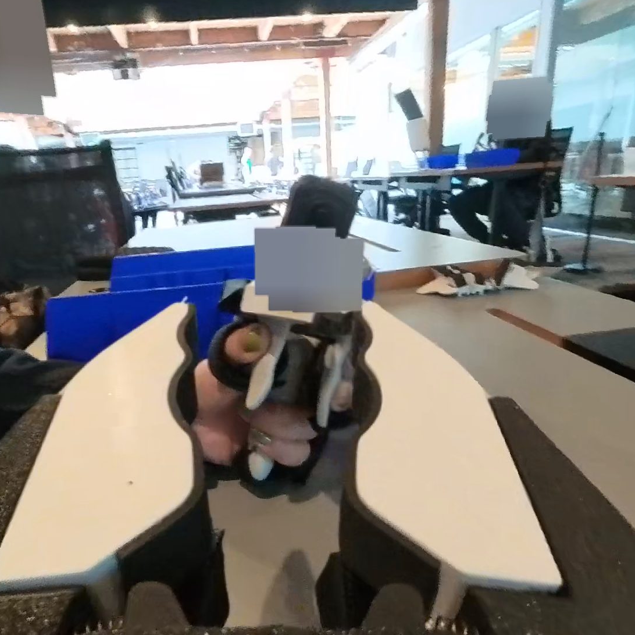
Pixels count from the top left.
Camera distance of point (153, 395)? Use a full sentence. The distance between the lens and point (153, 395) is 8.8 centimeters.
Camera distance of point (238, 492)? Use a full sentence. The distance between the lens and point (238, 492) is 28.1 centimeters.
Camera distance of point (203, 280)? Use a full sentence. The distance between the lens and point (203, 280) is 58.2 centimeters.
